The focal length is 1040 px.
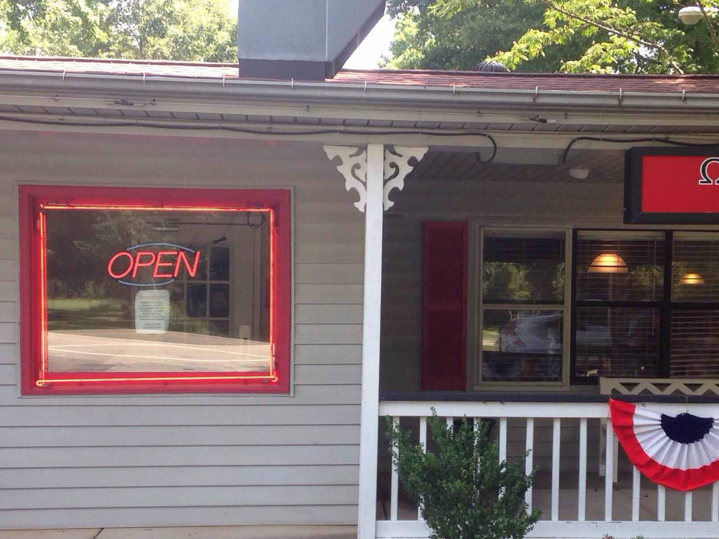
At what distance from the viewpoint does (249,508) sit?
6932mm

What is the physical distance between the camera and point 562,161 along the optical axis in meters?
6.65

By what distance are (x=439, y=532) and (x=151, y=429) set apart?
2.30 meters

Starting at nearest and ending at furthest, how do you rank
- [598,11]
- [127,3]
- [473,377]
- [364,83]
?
[364,83] → [473,377] → [598,11] → [127,3]

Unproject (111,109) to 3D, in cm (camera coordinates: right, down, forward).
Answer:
(-132, -84, 571)

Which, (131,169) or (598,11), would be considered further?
(598,11)

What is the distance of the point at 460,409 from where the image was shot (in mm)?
6048

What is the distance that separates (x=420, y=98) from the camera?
18.4 ft

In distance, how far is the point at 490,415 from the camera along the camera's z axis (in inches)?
240

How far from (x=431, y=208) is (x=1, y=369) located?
3608mm

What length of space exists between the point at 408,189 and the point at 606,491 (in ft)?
11.3

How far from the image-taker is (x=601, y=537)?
5980 mm

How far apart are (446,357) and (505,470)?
290 centimetres

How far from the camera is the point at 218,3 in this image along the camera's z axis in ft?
135

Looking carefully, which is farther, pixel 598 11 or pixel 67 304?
pixel 598 11

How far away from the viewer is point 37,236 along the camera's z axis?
691 cm

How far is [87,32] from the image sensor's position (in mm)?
21898

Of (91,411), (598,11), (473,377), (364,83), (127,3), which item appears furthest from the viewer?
(127,3)

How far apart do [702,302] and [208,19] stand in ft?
109

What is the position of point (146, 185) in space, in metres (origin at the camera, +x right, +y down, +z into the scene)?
(-1.39, -0.54, 6.96)

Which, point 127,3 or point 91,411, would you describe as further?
point 127,3

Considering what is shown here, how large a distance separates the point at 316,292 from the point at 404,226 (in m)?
1.91

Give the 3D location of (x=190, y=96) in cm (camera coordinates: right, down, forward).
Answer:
(-88, -90, 560)
